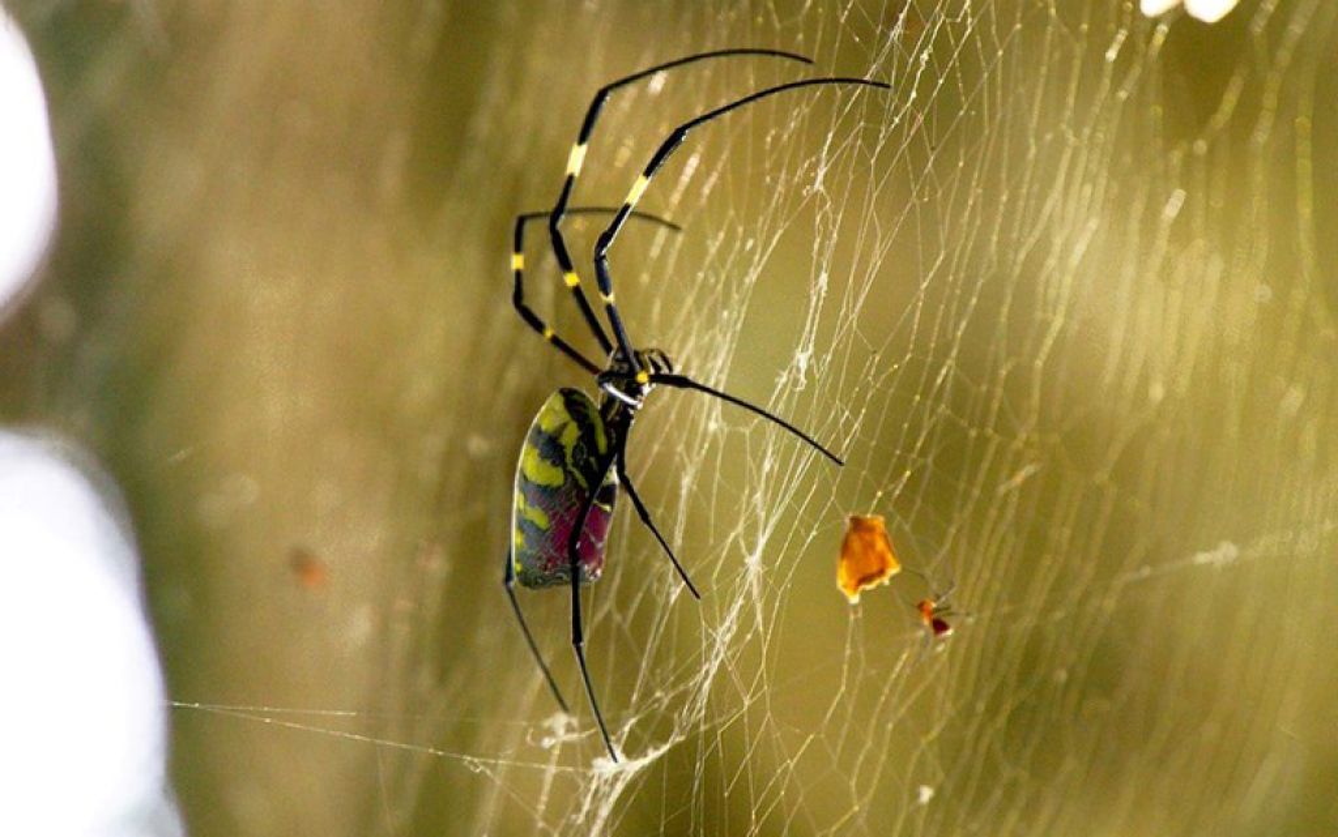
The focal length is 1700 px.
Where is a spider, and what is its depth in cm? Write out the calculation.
Location: (600, 430)
Opposite edges: (552, 691), (680, 60)
Apparent size = sqrt((680 - 552)**2 + (691 - 60)**2) = 644 px
Real size ~ 5.7 cm
Distance from the camera = focal length * real size / apparent size = 1700 * 5.7 / 644 = 15.0 cm
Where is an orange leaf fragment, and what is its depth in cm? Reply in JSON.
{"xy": [865, 556], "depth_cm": 15.6}
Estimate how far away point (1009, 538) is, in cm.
21.0
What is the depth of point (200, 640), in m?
0.208
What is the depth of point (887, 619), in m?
0.193
